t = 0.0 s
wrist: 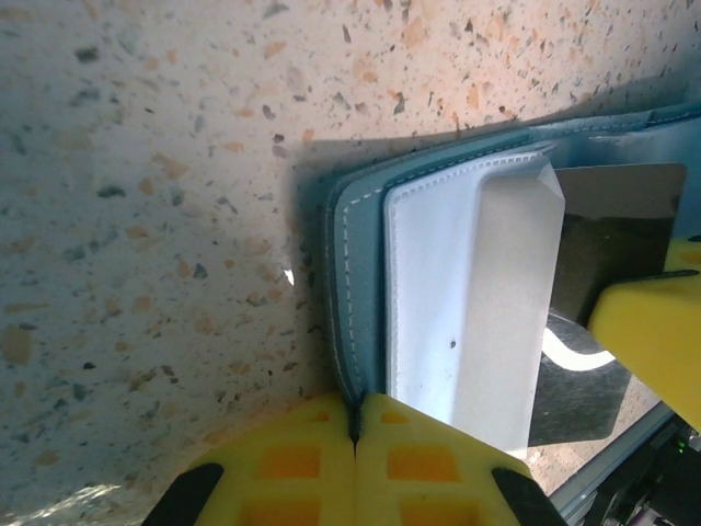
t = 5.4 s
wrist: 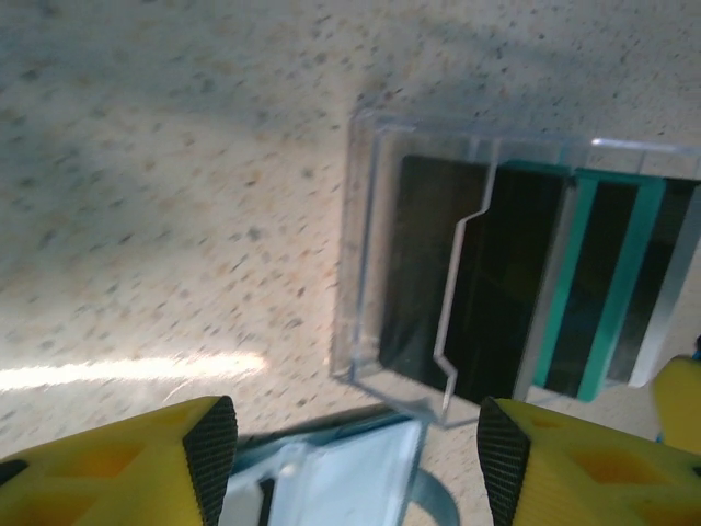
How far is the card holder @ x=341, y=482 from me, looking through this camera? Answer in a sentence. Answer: The distance between the lens and the card holder @ x=341, y=482 is 0.186 m.
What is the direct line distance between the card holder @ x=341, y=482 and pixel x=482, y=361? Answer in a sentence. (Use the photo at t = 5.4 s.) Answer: The distance separating the card holder @ x=341, y=482 and pixel x=482, y=361 is roughly 0.088 m.
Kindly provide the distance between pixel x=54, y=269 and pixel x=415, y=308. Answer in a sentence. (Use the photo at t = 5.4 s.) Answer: The segment joining pixel x=54, y=269 and pixel x=415, y=308 has a length of 0.115 m.
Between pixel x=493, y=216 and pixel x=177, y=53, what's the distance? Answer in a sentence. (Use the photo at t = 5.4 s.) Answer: The real-world distance between pixel x=493, y=216 and pixel x=177, y=53 is approximately 0.103 m.
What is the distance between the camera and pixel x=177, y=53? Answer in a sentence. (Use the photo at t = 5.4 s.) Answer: Pixel x=177, y=53 sits 0.109 m from the camera.
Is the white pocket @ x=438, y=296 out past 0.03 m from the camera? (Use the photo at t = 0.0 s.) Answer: yep
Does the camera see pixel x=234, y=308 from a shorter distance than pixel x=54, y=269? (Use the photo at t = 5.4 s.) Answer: nope
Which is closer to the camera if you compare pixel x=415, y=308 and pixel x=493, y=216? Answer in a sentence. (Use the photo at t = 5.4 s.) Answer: Comparing pixel x=415, y=308 and pixel x=493, y=216, the smaller distance from the camera belongs to pixel x=493, y=216.
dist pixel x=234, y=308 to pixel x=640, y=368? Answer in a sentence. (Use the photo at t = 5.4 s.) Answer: The segment joining pixel x=234, y=308 and pixel x=640, y=368 has a length of 0.163 m.
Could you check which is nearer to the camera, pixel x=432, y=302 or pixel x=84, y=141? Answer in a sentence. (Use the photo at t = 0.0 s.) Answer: Looking at pixel x=432, y=302 and pixel x=84, y=141, the camera sits closer to pixel x=84, y=141.
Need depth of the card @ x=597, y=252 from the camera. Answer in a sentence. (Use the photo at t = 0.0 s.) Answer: The camera sees the card @ x=597, y=252 at a depth of 0.103 m.
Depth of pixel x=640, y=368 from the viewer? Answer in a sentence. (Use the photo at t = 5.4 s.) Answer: The distance between the lens and pixel x=640, y=368 is 0.173 m.
